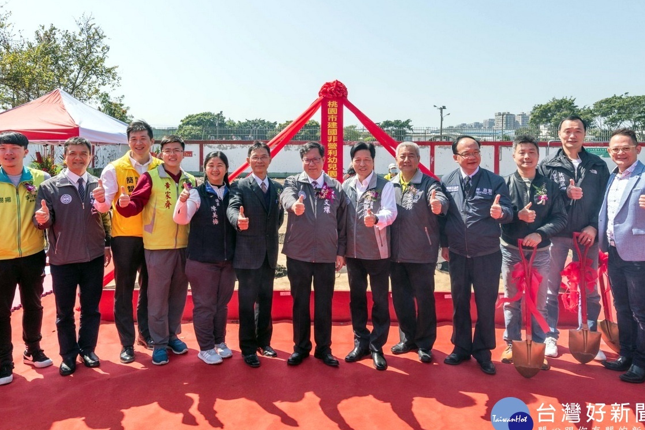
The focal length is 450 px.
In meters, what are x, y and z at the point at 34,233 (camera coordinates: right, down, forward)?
(-1.80, 0.11, 2.76)

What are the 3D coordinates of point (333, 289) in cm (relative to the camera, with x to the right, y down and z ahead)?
(7, 51, 303)

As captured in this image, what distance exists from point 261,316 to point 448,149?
60.9ft

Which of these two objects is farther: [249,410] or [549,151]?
[549,151]

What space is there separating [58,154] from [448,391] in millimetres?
15116

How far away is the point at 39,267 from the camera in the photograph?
2.80m

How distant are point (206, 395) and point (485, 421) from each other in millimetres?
1534

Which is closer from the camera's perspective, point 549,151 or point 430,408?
point 430,408

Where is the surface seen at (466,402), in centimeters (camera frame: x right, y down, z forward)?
(80, 105, 249)

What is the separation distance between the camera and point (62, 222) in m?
2.75

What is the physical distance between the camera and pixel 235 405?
2.44m

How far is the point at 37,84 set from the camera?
12.8 metres

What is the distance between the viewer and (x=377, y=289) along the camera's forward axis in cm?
301

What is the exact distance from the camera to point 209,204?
289cm

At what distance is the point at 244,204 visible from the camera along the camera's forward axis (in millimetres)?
2879

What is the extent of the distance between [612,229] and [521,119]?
51.9 m

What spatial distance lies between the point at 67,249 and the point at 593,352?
136 inches

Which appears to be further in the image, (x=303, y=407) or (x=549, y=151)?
(x=549, y=151)

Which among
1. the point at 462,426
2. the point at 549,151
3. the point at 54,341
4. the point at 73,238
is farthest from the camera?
the point at 549,151

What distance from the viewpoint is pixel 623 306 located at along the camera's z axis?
291 centimetres

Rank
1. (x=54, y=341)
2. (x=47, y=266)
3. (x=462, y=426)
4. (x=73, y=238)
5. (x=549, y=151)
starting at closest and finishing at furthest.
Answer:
1. (x=462, y=426)
2. (x=73, y=238)
3. (x=54, y=341)
4. (x=47, y=266)
5. (x=549, y=151)

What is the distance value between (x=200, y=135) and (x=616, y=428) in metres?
20.8

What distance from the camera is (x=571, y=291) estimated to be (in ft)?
10.3
